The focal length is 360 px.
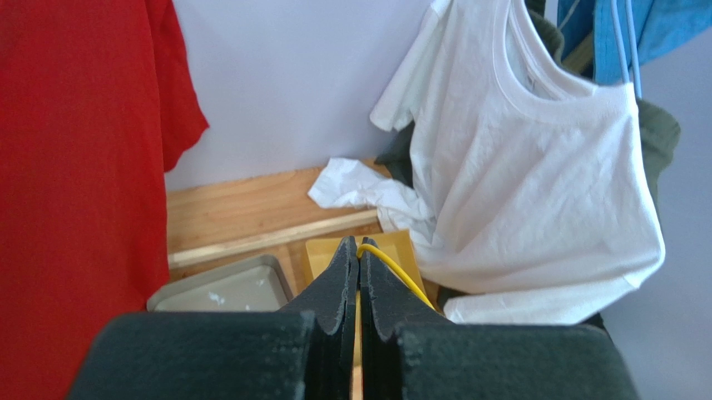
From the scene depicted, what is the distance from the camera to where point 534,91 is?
0.353m

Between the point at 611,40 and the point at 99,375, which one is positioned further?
the point at 611,40

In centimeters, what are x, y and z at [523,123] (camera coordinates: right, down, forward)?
(16.4, -8.1, 36.1)

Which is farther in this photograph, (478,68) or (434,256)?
(434,256)

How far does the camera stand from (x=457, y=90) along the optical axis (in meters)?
0.479

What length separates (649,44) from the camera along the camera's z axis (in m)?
0.374

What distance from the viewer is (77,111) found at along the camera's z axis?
0.797 ft

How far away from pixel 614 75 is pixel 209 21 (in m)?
0.418

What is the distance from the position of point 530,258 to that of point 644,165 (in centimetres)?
12.6

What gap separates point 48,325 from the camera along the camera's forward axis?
243mm

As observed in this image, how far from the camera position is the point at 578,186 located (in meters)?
0.303

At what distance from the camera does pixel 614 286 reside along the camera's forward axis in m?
0.274

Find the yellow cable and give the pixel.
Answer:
[389,262]

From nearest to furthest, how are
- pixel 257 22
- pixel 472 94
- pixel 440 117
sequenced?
pixel 257 22 < pixel 472 94 < pixel 440 117

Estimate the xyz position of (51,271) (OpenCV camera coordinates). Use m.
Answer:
(-0.208, 0.046, 0.240)

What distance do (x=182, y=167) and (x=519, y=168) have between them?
0.487 metres

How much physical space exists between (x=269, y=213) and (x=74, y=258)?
0.376 m

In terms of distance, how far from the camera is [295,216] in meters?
0.653
